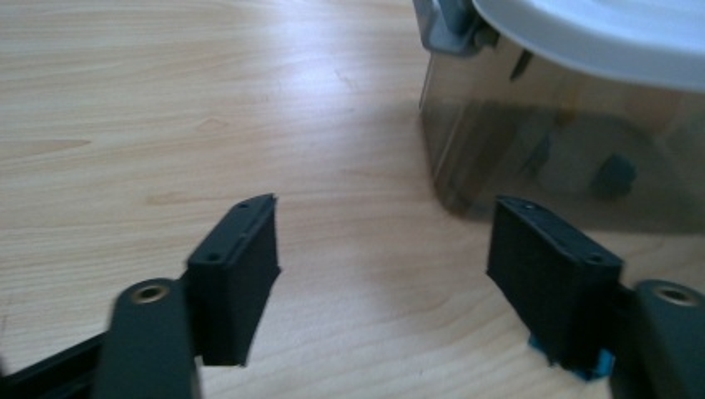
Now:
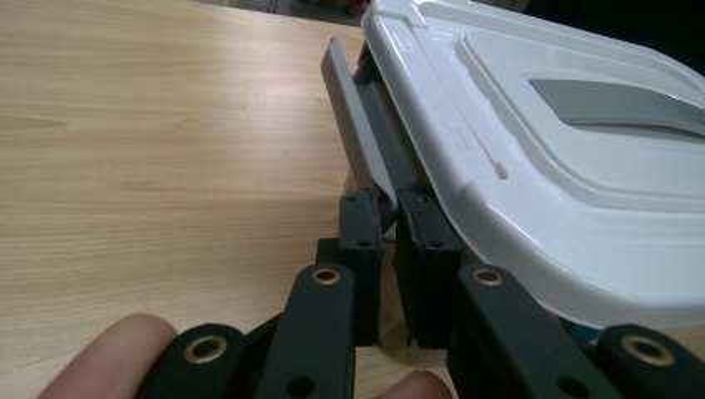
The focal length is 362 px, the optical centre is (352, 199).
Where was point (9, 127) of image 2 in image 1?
[40, 151]
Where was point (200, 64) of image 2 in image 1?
[220, 58]
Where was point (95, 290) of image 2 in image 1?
hidden
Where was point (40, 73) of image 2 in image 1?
[67, 92]
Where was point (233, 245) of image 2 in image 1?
hidden
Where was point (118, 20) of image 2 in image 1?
[138, 25]
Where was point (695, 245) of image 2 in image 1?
out of view
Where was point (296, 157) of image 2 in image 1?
[325, 148]
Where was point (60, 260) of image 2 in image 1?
[89, 285]
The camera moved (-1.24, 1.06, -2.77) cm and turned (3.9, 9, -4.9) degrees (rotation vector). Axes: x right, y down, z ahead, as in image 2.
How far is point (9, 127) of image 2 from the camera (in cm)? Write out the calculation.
In image 1: (40, 151)
Lens distortion: small
Without the rotation = (40, 151) rotated by (-3.9, -9, 4.9) degrees = (-66, 137)
Parallax in x = -66 - 9 = -75 px
Pixels from centre = -66 - 352 = -418 px
Depth = (focal length · move right - pixels from centre · move ahead) / parallax = (362 · (-1.24) - (-418) · (-2.77)) / (-75) = (-448.88 - 1157.86) / (-75) = -1606.74 / (-75) = 21.4 cm
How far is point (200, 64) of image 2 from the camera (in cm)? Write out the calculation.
In image 1: (220, 58)
Lens distortion: small
Without the rotation = (220, 58) rotated by (-3.9, -9, 4.9) degrees = (168, 63)
Parallax in x = 168 - 200 = -32 px
Pixels from centre = 168 - 352 = -184 px
Depth = (focal length · move right - pixels from centre · move ahead) / parallax = (362 · (-1.24) - (-184) · (-2.77)) / (-32) = (-448.88 - 509.68) / (-32) = -958.56 / (-32) = 30.0 cm
